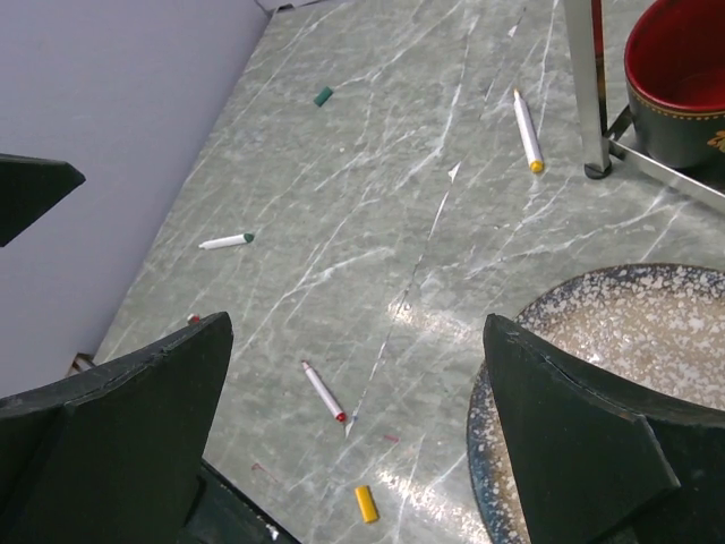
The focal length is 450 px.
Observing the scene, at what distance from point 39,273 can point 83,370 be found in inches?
6.80

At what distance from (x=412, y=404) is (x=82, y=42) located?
69.3cm

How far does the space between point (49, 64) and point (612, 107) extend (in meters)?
0.73

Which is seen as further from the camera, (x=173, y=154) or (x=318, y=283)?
(x=173, y=154)

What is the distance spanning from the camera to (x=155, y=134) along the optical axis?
758 mm

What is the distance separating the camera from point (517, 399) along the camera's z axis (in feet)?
0.38

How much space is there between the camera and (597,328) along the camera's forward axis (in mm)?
362

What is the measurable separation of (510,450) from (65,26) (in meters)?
0.80

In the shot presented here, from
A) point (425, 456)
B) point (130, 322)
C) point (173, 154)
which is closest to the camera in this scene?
point (425, 456)

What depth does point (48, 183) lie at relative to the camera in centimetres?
23.6

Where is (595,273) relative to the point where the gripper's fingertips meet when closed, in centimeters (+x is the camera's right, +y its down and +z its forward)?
(19.0, -1.5, 21.6)

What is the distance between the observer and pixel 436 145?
20.71 inches

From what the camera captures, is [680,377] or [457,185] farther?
[457,185]

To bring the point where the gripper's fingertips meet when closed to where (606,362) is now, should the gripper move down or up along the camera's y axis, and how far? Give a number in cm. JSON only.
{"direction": "down", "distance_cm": 5.5}

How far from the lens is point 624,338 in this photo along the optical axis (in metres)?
0.35

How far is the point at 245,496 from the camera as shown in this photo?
1.595 feet

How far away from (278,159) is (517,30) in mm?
366

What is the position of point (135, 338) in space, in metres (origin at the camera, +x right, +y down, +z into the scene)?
(-0.368, 0.107, 0.691)

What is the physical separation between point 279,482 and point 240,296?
9.64 inches

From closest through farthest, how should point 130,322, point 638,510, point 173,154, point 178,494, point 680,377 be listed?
point 638,510, point 178,494, point 680,377, point 130,322, point 173,154

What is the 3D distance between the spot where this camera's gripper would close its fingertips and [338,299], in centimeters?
36.9

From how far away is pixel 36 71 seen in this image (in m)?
0.61

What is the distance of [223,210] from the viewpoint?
0.69 metres

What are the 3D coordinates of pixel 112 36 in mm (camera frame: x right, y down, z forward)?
(-397, -358, 676)

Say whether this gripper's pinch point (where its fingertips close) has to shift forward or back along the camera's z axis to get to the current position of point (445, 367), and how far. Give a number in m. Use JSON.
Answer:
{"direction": "forward", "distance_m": 0.274}

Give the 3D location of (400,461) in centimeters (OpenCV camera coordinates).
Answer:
(2.7, 17.9, 41.2)

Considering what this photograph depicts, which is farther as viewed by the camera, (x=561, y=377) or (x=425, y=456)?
(x=425, y=456)
